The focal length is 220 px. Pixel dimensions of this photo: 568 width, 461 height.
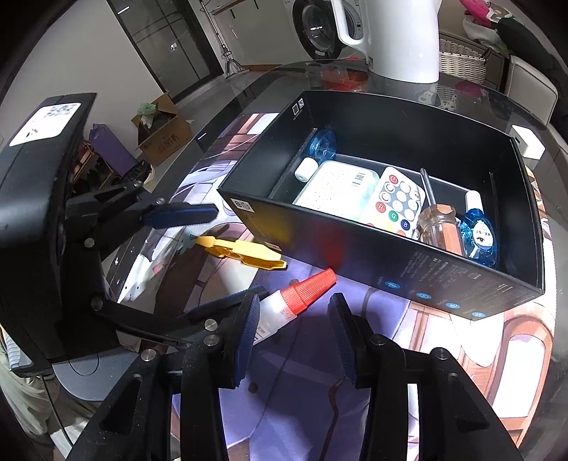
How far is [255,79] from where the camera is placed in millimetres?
1548

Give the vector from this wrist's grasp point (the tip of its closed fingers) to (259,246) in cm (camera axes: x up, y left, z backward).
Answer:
(3.6, 2.6, -2.6)

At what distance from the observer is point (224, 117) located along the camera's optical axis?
316mm

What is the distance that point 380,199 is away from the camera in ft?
0.466

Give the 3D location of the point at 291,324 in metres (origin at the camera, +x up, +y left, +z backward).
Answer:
(-0.053, 0.001, -0.142)

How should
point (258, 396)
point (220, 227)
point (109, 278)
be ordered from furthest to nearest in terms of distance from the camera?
point (109, 278)
point (220, 227)
point (258, 396)

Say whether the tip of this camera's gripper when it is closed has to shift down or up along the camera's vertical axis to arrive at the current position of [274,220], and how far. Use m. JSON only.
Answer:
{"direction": "up", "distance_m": 0.050}

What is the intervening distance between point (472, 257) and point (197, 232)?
9.01 inches

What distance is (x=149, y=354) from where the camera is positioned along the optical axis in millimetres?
64

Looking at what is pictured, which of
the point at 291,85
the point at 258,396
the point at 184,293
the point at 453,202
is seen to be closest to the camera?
the point at 258,396

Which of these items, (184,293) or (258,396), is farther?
(184,293)

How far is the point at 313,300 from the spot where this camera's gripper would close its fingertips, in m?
0.012

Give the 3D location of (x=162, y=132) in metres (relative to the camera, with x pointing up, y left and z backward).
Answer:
(0.705, 0.817, -1.029)

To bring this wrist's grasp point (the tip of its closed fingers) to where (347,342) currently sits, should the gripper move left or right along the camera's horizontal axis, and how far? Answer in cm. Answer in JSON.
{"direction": "right", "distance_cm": 2.0}

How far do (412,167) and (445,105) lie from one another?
0.193 m

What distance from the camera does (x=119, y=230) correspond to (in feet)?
0.332

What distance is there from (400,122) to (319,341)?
0.556 ft

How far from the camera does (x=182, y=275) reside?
0.183m

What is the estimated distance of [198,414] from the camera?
0.142 feet

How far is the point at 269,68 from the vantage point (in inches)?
60.30

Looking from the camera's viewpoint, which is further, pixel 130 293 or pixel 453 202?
pixel 130 293

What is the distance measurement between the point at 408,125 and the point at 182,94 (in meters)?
2.488

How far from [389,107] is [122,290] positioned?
1.072 feet

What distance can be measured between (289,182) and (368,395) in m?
0.164

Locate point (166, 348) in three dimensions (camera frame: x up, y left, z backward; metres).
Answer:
(-0.091, 0.113, -0.153)

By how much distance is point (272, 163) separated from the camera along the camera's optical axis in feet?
0.477

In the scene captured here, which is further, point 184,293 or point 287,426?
point 184,293
